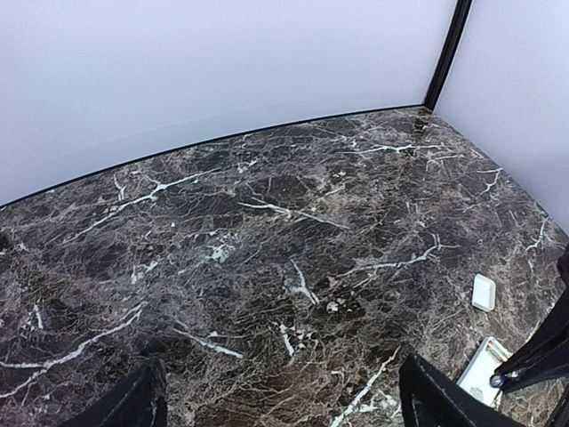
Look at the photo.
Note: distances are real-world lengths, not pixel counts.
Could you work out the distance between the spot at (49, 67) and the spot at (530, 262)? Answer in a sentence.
As the crow flies, the spot at (49, 67) to the spot at (530, 262) is 0.882 m.
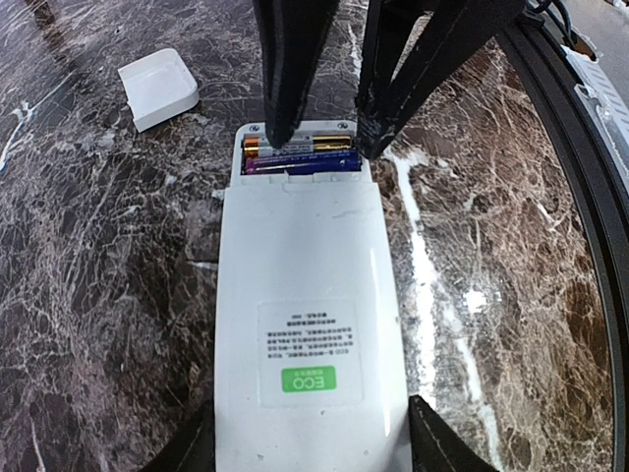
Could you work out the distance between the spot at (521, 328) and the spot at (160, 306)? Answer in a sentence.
As the crow flies, the spot at (521, 328) to the spot at (160, 306) is 0.137 m.
